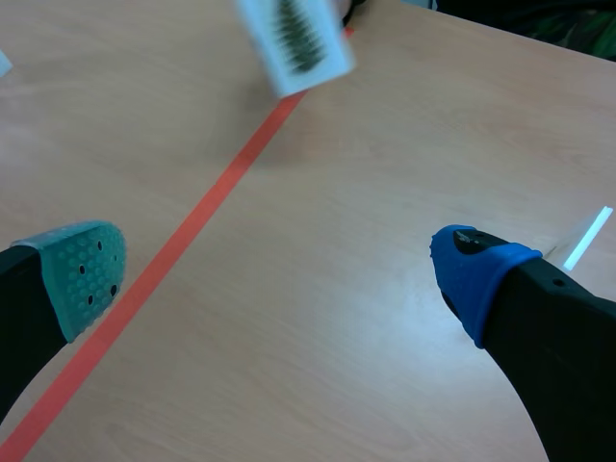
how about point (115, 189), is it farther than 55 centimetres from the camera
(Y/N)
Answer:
N
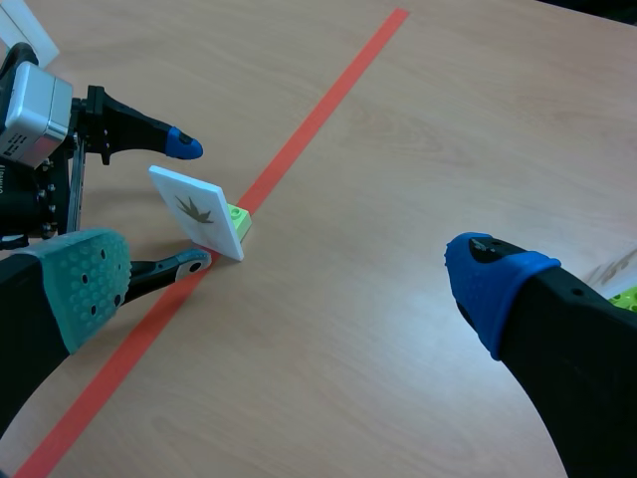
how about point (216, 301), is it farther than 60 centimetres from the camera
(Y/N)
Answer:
N
